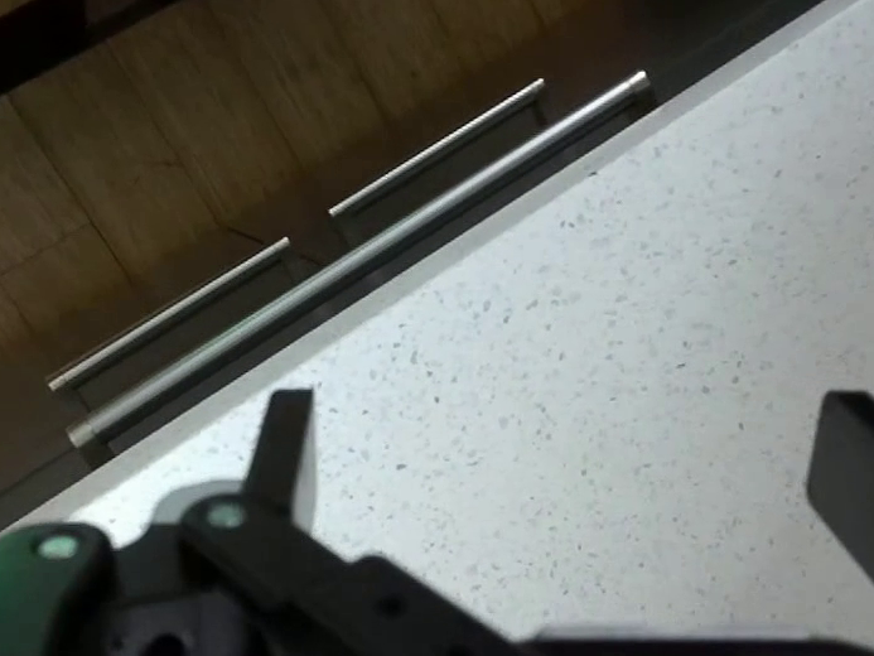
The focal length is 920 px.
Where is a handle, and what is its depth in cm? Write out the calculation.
Pixel: (373, 250)
Edges: (71, 441), (647, 81)
Span in pixels = sqrt((647 - 71)**2 + (441 - 81)**2) = 679 px
Actual span ~ 33.1 cm
Depth = focal length * actual span / span in pixels = 920 * 33.1 / 679 = 44.8 cm
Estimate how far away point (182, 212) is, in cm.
121.3
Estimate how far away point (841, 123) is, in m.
0.42
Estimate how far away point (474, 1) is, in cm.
125.2
